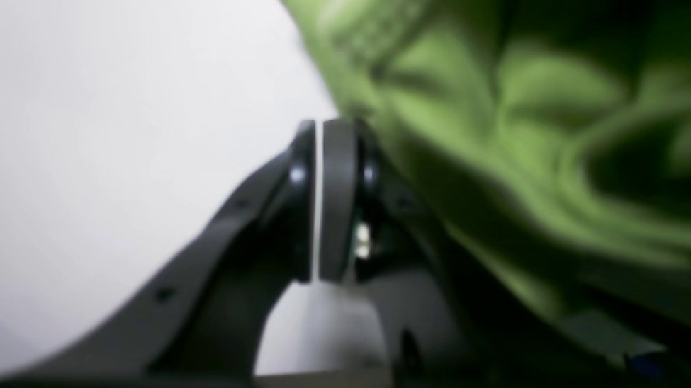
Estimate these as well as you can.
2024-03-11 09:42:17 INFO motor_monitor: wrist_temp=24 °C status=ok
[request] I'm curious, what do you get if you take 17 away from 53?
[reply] 36
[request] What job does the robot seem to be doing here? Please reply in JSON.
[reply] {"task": "handling a piece of fabric"}
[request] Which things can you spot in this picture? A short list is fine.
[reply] green fabric, dark gripper jaws, white surface
[request] I want to know how far the T-shirt at (548, 100) is from the camera.
[reply] 121 mm
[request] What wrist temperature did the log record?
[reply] The log recorded a wrist temperature of 24 °C.
[request] what depth is the spot at (492, 93) at
[reply] 124 mm
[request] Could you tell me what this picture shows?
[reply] A blurry close-up shows dark gripper jaws beside crumpled green fabric on a pale surface.
[request] Tell me the distance from the viewpoint to the spot at (231, 21).
[reply] 128 mm
